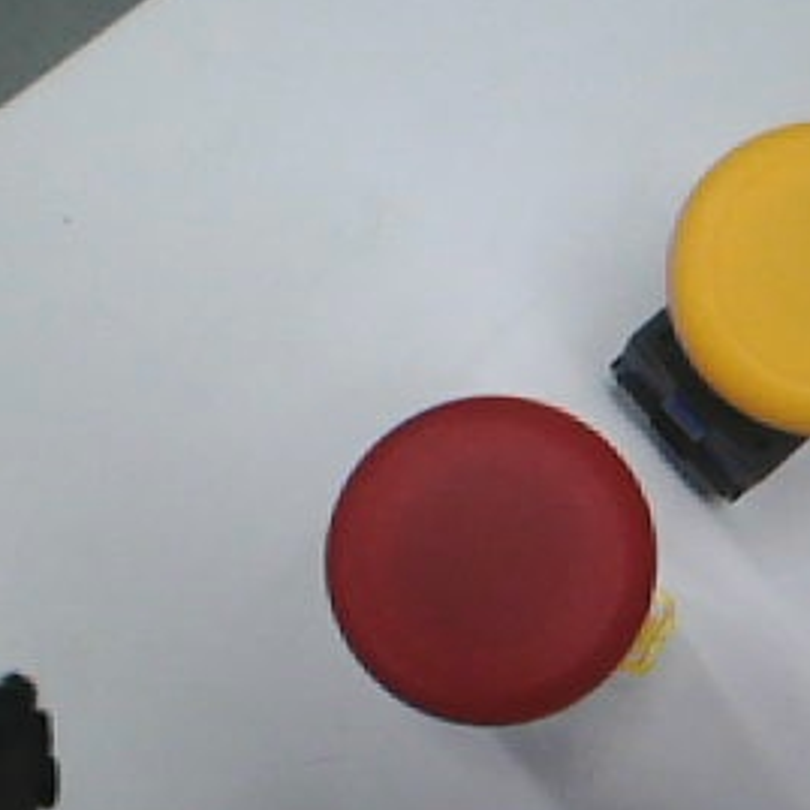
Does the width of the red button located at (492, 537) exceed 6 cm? No.
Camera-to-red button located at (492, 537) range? 17 cm.
